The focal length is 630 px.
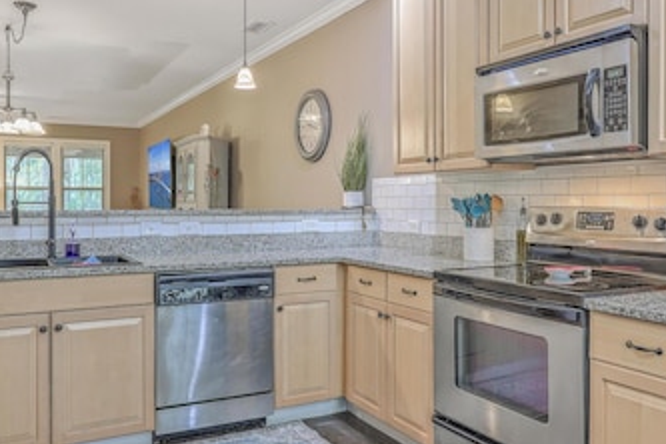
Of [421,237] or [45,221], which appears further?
[421,237]

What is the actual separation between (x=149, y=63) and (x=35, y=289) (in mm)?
4077

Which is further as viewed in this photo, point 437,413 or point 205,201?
point 205,201

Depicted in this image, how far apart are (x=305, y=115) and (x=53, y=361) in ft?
9.15

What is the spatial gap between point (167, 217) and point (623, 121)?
2348 millimetres

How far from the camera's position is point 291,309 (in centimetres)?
330

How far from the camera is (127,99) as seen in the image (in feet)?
27.3

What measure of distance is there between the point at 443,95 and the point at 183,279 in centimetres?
155

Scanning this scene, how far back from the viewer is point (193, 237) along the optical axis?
3571 millimetres

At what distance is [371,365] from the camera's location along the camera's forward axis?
3.23 metres

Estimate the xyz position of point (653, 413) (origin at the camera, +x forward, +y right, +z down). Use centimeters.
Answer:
(186, 92, 55)

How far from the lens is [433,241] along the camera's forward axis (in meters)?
3.61

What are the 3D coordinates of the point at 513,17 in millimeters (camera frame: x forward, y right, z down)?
(2671, 759, -871)

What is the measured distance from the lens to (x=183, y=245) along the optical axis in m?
3.54

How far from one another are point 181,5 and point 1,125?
1979mm

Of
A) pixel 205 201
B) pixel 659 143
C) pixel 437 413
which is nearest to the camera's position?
pixel 659 143

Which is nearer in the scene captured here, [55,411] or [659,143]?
[659,143]

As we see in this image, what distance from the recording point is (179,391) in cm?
306

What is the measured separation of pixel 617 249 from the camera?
2.58m

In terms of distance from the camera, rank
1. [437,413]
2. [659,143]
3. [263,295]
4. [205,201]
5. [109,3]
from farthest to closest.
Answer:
[205,201], [109,3], [263,295], [437,413], [659,143]

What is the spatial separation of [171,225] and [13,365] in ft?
3.70

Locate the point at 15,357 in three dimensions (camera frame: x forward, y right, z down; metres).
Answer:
(2.67, -1.36, 0.57)

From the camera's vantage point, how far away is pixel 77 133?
10.2 m
